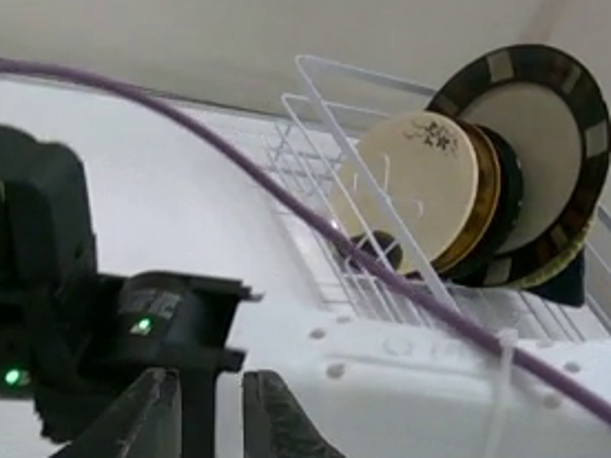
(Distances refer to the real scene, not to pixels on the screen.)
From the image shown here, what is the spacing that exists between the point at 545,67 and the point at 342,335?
50.2cm

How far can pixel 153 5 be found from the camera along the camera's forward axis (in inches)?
32.76

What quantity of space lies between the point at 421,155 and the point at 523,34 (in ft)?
1.332

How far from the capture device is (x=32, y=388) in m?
0.343

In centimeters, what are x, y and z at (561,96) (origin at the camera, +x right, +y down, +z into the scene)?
(21.8, -11.2, 76.8)

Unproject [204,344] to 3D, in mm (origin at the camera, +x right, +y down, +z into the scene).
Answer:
(-41, 47, 348)

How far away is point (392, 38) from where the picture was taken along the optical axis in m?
1.002

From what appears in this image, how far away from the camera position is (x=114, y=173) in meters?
0.727

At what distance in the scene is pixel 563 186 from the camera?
747mm

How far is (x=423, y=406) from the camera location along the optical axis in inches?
13.28

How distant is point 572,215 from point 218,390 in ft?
1.583

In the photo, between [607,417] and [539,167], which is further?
[539,167]

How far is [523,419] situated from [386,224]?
1.415ft

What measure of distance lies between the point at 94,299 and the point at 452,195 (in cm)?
43.9

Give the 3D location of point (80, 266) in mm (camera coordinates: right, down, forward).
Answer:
(-90, 15, 340)

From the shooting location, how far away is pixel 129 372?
0.336 meters

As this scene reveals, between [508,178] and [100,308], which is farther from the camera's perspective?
[508,178]

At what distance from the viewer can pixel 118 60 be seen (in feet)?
2.809

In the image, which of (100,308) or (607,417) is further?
(100,308)

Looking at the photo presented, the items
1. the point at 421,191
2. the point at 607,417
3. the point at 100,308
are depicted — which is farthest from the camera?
the point at 421,191

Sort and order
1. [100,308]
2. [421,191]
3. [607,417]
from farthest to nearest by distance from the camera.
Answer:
[421,191] → [100,308] → [607,417]

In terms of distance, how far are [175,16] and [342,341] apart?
0.577 m

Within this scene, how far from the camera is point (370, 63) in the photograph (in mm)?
1013
